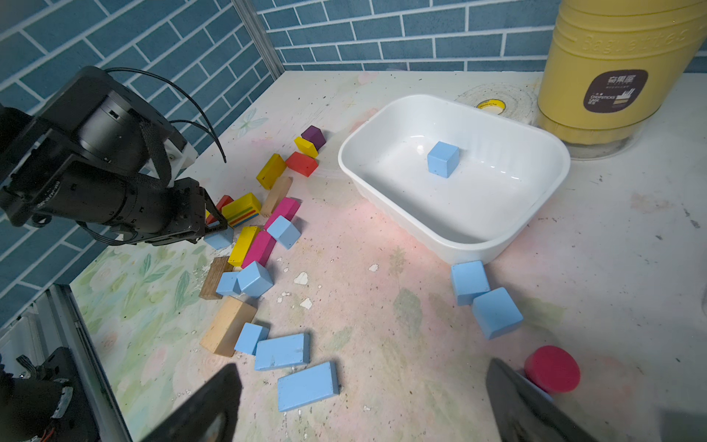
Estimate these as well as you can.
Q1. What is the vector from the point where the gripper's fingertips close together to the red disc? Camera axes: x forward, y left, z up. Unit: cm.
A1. 9.3, -14.7, -4.8

